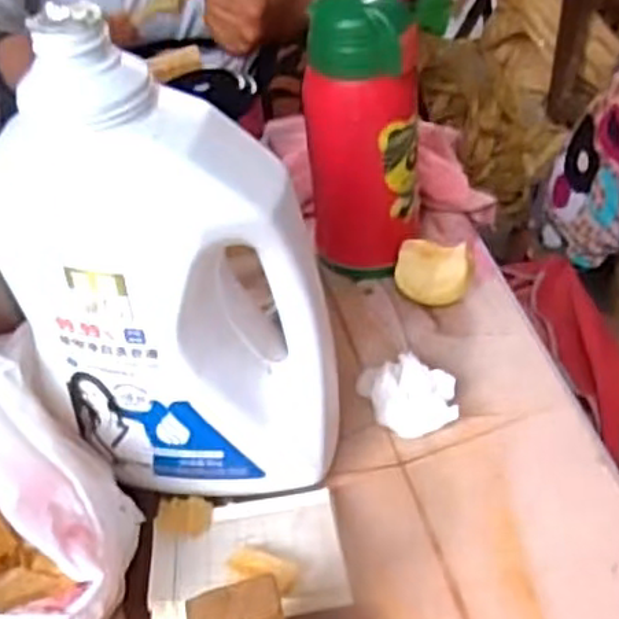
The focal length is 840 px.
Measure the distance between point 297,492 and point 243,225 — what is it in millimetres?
185

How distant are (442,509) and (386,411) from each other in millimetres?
75

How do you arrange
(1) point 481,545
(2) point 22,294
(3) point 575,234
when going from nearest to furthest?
(2) point 22,294
(1) point 481,545
(3) point 575,234

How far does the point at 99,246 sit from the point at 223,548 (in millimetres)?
180

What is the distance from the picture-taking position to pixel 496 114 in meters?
1.450

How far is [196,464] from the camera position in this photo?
46.5 cm

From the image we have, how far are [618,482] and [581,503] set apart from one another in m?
0.030

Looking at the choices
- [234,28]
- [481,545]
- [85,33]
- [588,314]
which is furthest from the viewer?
[588,314]

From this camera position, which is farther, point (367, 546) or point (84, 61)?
point (367, 546)

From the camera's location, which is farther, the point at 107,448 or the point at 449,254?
the point at 449,254

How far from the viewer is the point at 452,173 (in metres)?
0.673

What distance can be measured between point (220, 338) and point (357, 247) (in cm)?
22.1

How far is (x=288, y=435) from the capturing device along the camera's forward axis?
464mm

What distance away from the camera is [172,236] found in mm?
369

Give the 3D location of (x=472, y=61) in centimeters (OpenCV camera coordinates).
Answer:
(28.8, -43.5, 148.4)

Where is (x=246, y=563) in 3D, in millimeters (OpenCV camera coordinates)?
(-33, 134, 437)

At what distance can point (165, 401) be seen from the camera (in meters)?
0.430

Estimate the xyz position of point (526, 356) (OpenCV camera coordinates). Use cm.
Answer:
(15.2, 3.3, 57.7)

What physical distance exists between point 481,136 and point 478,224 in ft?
2.632

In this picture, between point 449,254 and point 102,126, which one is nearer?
point 102,126

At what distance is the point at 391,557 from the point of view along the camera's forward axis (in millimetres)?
464

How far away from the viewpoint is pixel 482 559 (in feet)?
1.512

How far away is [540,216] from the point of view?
1.068 m
